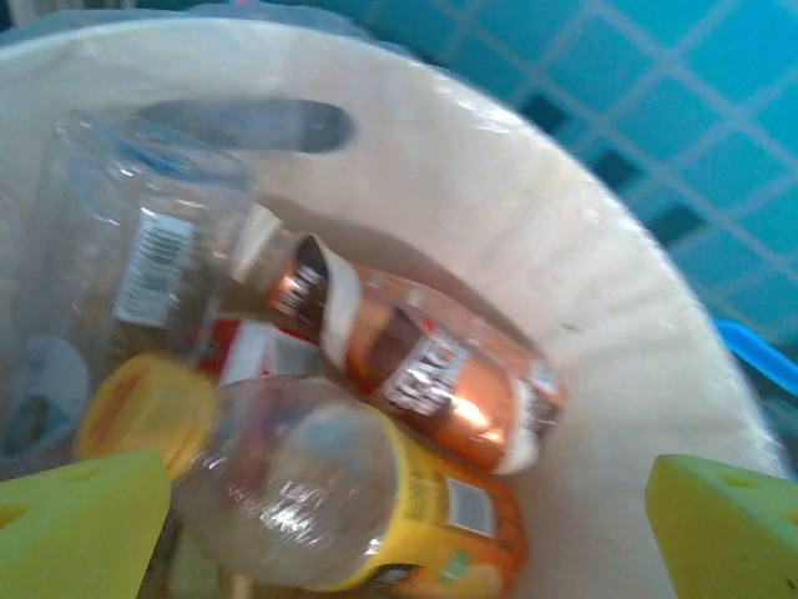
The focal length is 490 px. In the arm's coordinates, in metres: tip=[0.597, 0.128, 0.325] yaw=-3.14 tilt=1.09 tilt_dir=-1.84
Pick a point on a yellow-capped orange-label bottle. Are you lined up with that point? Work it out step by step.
Yellow-capped orange-label bottle: at (337, 498)
Going straight down, the gripper lands at: (300, 519)
Offset right in the image ≈ 0.011 m
Offset up in the image ≈ 0.006 m
Image right, in the arm's axes = (cos(yaw), sin(yaw)) = (cos(-3.14), sin(-3.14)) = (-1.000, -0.002)
Image up, in the arm's axes = (-sin(yaw), cos(yaw)) = (0.002, -1.000)
Move = offset right × image right + offset up × image up = 0.011 × (-1.000, -0.002) + 0.006 × (0.002, -1.000) = (-0.011, -0.006) m
Target = tip + move = (0.597, 0.128) + (-0.011, -0.006) = (0.586, 0.122) m
Length of the move = √((-0.011)² + (-0.006)²) = 0.013 m
Lined up (within 0.02 m)? 0.013 < 0.02, so yes
